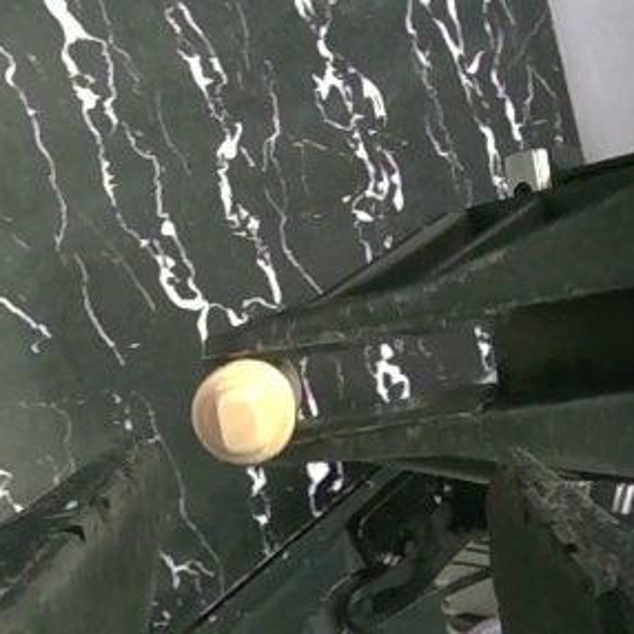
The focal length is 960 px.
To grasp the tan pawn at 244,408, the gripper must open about 19 millimetres.
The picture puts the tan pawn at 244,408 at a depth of 166 millimetres.
